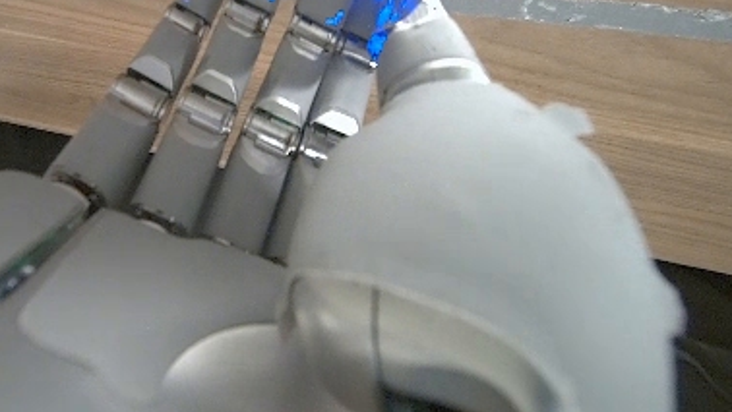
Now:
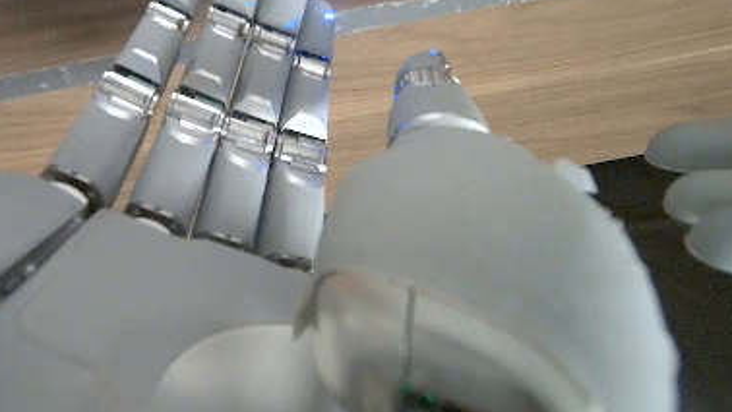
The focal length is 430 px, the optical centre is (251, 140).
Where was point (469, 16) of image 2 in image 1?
out of view
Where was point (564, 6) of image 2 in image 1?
out of view
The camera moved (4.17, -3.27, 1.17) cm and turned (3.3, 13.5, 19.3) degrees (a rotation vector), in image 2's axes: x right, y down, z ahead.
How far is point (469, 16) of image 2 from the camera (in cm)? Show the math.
Match in image 1: out of view, so can't triangulate
Depth ≈ 28.7 cm
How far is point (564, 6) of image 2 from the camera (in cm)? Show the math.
Match in image 1: out of view, so can't triangulate
Depth ≈ 29.4 cm
